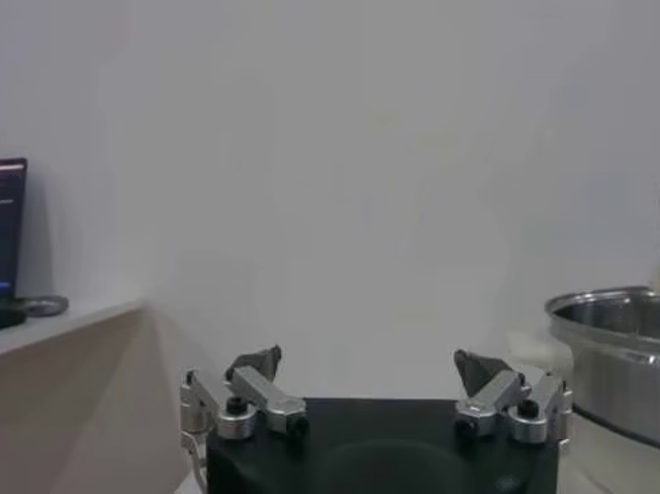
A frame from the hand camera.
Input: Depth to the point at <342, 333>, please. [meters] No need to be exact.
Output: That's 0.74 meters.
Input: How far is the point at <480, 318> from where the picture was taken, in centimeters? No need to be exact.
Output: That's 70 centimeters.
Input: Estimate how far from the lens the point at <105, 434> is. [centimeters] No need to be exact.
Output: Looks like 82 centimeters.
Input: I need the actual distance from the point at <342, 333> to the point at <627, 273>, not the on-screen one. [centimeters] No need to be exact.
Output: Estimated: 45 centimeters.
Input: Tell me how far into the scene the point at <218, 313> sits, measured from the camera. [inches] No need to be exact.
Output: It's 31 inches away.
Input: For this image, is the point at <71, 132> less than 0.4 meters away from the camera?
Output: no
